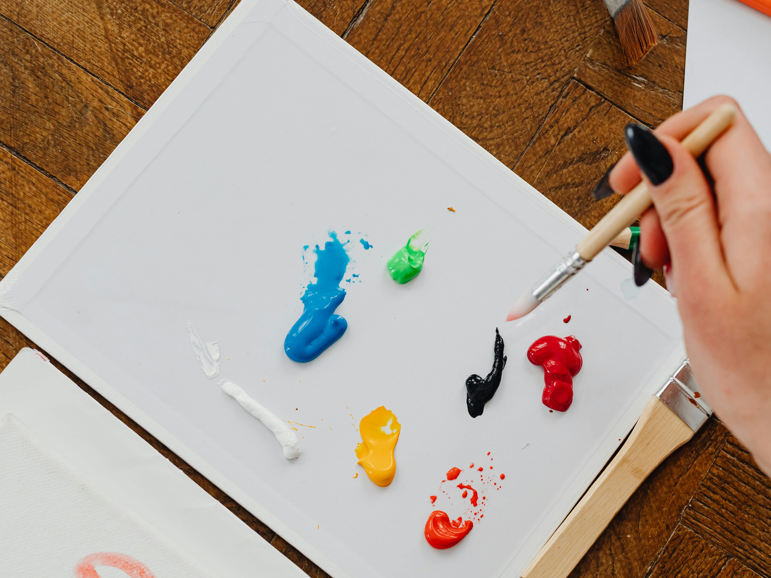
Ignore everything else; how wide is the white canvas palette at (x=399, y=345)? Use a full sentence.
The span of the white canvas palette at (x=399, y=345) from edge to edge is 20.0 cm.
depth of the white canvas palette at (x=399, y=345)
Use a full sentence.
The white canvas palette at (x=399, y=345) sits 39.9 cm from the camera.
What's the camera depth reading for the thin paintbrush at (x=619, y=217)? Use a full sentence.
The thin paintbrush at (x=619, y=217) is at a depth of 30.8 cm.
